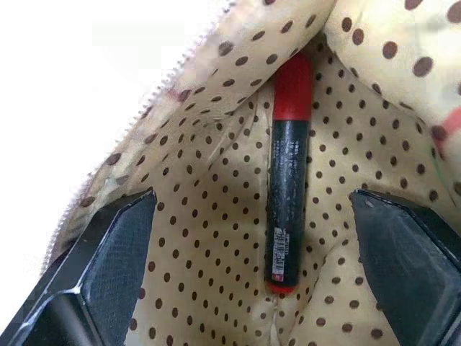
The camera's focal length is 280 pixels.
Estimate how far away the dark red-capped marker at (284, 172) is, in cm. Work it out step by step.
Real size ≈ 1.6 cm
Edge pixels: (270, 172), (306, 174)
Apparent size = sqrt((306 - 270)^2 + (174 - 172)^2) = 36 px
Depth = focal length * real size / apparent size = 280 * 1.6 / 36 = 12.4 cm
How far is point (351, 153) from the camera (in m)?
0.118
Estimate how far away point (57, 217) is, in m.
0.070
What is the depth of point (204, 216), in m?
0.134
